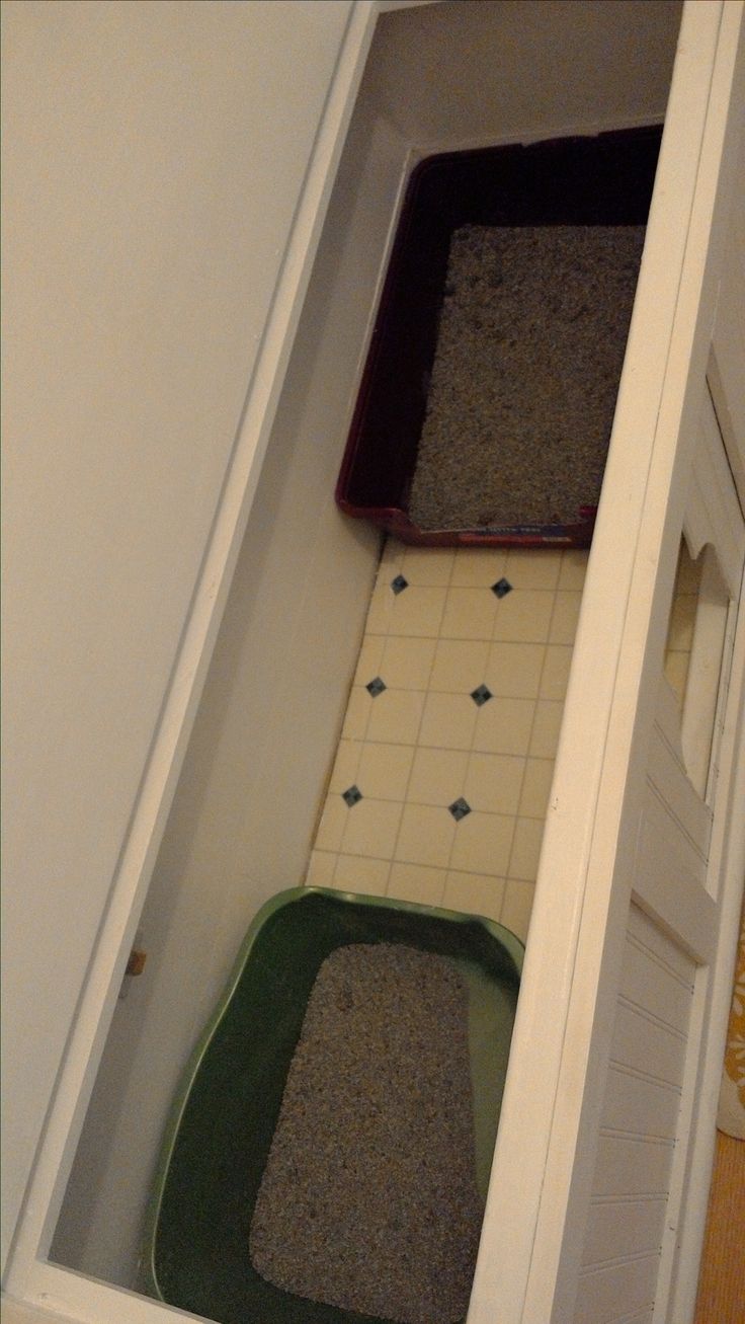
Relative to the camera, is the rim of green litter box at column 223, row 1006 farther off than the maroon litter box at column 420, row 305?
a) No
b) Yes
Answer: a
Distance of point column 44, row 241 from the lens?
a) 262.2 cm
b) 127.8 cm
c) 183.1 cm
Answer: b
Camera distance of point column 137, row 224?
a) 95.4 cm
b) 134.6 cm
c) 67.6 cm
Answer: b
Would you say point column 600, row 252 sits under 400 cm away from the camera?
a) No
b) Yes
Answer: b
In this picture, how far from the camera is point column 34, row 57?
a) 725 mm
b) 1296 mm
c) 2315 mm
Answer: b
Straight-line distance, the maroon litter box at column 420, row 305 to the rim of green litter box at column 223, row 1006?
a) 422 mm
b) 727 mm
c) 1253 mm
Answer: b
